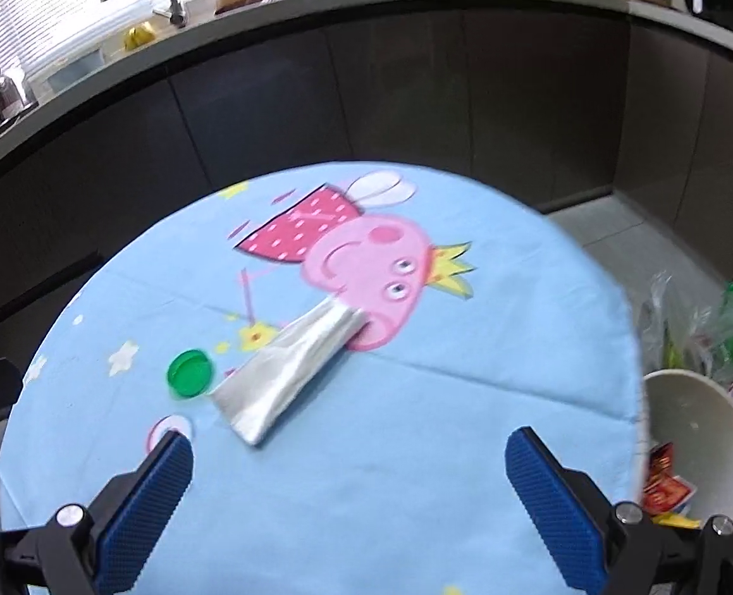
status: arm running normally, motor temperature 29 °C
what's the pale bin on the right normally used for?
it's normally used for throwing away rubbish.
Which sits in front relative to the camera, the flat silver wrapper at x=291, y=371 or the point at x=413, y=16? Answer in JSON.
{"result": "flat silver wrapper"}
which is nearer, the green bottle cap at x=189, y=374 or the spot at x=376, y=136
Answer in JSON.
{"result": "green bottle cap at x=189, y=374"}
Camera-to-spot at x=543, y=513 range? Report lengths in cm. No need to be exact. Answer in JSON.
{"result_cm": 8}
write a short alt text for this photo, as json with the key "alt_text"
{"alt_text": "a robot gripper over a round table with a light blue cartoon pig tablecloth, holding a green cap and a silver wrapper on top"}
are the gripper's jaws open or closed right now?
the gripper's jaws are wide open.
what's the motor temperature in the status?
the motor temperature is 29 °c.
